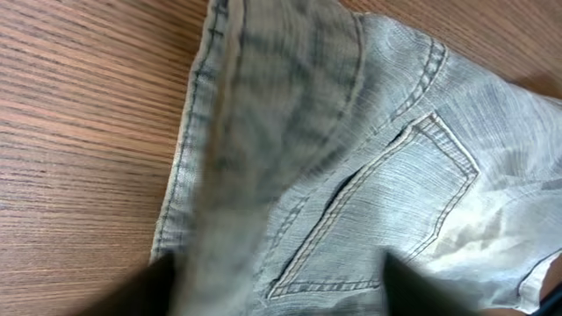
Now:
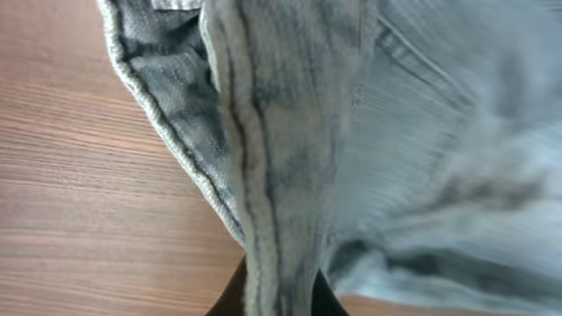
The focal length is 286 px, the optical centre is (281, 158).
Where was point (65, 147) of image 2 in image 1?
[46, 147]
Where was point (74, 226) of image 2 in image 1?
[30, 276]
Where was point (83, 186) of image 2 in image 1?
[67, 211]
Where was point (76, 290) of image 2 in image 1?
out of view
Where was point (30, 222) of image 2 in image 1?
out of view
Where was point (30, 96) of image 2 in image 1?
out of view
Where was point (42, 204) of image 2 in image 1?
out of view
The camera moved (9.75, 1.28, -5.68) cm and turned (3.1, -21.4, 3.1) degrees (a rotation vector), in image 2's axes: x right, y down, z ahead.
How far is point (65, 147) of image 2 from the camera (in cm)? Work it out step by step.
Match in image 1: (46, 147)
Lens distortion: small
Without the rotation = (46, 147) rotated by (-3.1, 21.4, -3.1) degrees = (188, 171)
Shift in x = 188 - 65 = 123 px
Pixels from centre = 188 - 281 = -93 px
Depth = (focal length · move right - pixels from centre · move ahead) / shift = (286 · 9.75 - (-93) · (-5.68)) / 123 = (2788.5 - 528.24) / 123 = 2260.26 / 123 = 18.4 cm
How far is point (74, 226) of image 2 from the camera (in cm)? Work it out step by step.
Match in image 1: (30, 276)
Lens distortion: small
Without the rotation = (30, 276) rotated by (-3.1, 21.4, -3.1) degrees = (180, 277)
Shift in x = 180 - 74 = 106 px
Pixels from centre = 180 - 281 = -101 px
Depth = (focal length · move right - pixels from centre · move ahead) / shift = (286 · 9.75 - (-101) · (-5.68)) / 106 = (2788.5 - 573.68) / 106 = 2214.82 / 106 = 20.9 cm
